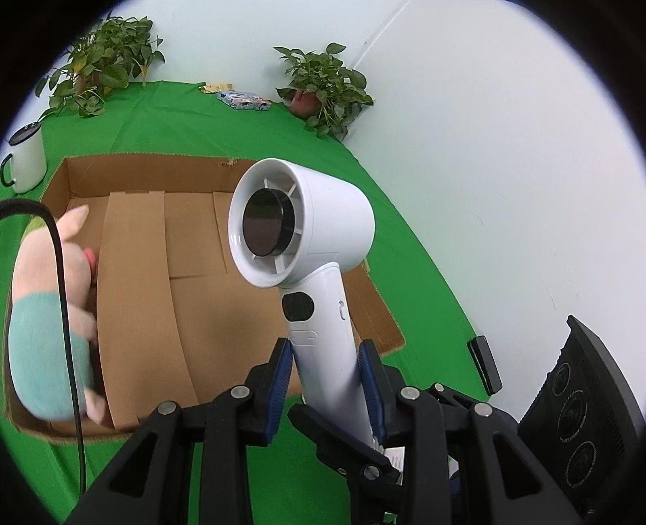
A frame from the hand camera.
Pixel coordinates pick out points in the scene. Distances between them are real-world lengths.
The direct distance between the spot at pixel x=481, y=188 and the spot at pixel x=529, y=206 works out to 15.0 centimetres.
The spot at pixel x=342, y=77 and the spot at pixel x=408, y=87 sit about 28.0 centimetres from each other.
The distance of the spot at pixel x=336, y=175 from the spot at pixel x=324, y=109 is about 40.0 centimetres.
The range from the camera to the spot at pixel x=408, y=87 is 66.3 centimetres.
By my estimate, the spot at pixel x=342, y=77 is 76.5 centimetres from the camera.
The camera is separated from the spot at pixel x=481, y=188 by 54.8 centimetres.
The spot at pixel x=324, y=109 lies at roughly 82.4 centimetres from the camera.
